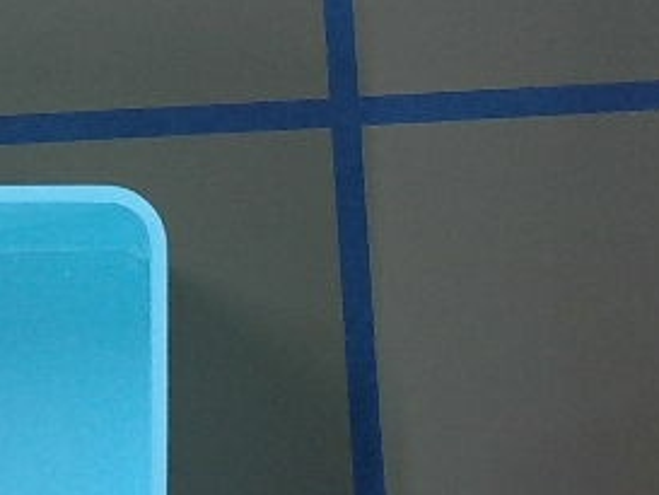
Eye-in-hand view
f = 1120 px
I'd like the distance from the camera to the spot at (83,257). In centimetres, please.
The spot at (83,257) sits about 37.8 cm away.
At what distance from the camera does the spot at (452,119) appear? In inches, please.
Looks like 15.4 in.
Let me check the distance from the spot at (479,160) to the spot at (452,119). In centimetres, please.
approx 1.7 cm
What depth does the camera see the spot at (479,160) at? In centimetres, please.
The spot at (479,160) sits about 39.2 cm away.
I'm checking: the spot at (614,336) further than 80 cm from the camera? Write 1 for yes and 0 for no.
0
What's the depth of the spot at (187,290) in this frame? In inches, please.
Around 15.1 in.
